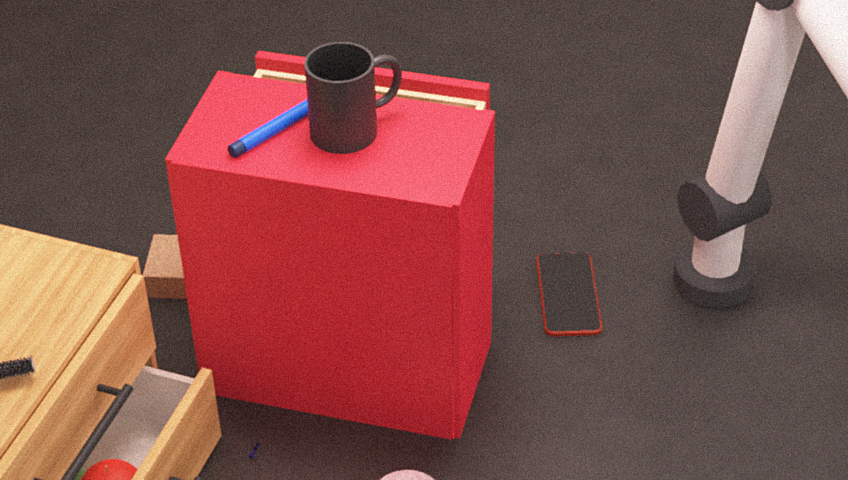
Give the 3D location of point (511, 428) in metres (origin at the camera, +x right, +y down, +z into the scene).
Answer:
(0.102, 0.219, 1.912)

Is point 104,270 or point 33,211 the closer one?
point 104,270

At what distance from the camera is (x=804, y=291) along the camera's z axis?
2.075m

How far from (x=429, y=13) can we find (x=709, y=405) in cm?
88.8

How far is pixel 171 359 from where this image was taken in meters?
2.004

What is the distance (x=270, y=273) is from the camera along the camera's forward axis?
5.893 ft

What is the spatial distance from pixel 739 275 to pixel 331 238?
582 millimetres

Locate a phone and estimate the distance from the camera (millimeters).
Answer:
(568, 294), 2066 millimeters

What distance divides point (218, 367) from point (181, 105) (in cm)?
58.7

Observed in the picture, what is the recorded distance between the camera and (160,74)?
2.444 metres

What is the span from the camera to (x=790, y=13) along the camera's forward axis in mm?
1731

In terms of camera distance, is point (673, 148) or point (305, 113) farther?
point (673, 148)

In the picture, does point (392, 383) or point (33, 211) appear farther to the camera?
point (33, 211)

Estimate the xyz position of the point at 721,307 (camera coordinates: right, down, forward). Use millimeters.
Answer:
(371, 84, 2050)

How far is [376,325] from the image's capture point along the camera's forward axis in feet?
5.929

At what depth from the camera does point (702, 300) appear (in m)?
2.047

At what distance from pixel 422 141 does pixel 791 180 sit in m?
0.704

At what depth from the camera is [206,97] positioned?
180.8 centimetres

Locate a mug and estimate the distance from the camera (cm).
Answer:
(348,100), 168.6 cm
